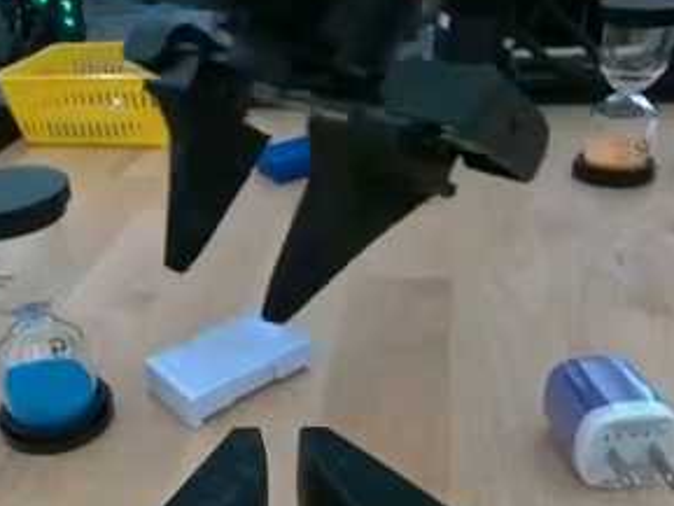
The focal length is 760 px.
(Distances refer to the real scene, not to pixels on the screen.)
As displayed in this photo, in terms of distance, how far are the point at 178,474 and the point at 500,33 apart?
49.0 cm

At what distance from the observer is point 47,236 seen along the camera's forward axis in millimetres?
239

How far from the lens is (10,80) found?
1.808 feet

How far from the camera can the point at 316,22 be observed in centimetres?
26.0

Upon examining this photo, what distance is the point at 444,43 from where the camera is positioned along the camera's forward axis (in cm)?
64.2

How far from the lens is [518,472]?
0.26 meters

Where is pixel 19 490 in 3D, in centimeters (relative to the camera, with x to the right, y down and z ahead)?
(-11.0, 8.3, 24.4)

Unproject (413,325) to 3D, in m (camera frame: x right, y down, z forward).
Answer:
(0.032, 0.032, 0.341)

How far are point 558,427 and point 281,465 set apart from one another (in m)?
0.09

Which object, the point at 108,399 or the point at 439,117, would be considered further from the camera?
the point at 108,399

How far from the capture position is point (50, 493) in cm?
24.4

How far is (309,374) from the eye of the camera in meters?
0.31

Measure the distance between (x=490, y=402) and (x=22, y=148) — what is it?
43.0 centimetres

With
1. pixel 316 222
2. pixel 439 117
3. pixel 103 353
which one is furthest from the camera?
pixel 103 353

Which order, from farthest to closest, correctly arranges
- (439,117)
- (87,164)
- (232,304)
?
1. (87,164)
2. (232,304)
3. (439,117)

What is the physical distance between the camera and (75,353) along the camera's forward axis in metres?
0.27

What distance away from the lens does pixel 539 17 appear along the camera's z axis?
0.67 m

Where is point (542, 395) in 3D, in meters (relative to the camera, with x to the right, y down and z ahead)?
(0.071, 0.051, 0.278)

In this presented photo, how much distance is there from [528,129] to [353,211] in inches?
2.42

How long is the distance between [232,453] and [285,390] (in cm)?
20.9

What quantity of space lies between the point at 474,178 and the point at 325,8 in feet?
0.81

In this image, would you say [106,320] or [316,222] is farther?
[106,320]

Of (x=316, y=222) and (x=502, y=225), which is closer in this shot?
(x=316, y=222)
